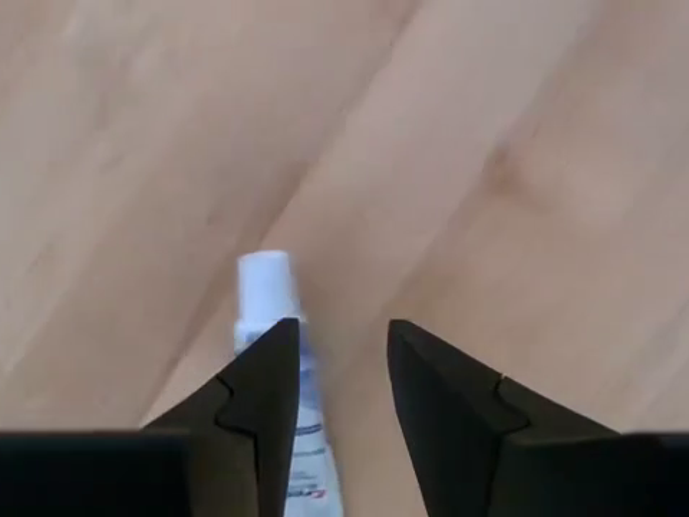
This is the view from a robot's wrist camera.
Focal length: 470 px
Input: is the camera less than 100 mm away from the spot at pixel (671, 371)
Output: No
Input: What's the depth of the spot at pixel (5, 65) in this frame?
Output: ~142 mm
Input: how far apart the spot at pixel (36, 295) and the spot at pixel (236, 207)
Output: ~75 mm
Input: What's the distance to the spot at pixel (210, 335) from the camera position?
Output: ~154 mm
Input: How far is the spot at pixel (139, 273) from me, looking through this camera?
Output: ~151 mm
Input: How far away from the viewer does the spot at pixel (236, 207) sit?
Output: ~151 mm
Input: The spot at pixel (36, 295) is less than 330 mm from camera, true?
Output: Yes
Input: Estimate depth: the spot at pixel (455, 333).
Output: ~161 mm
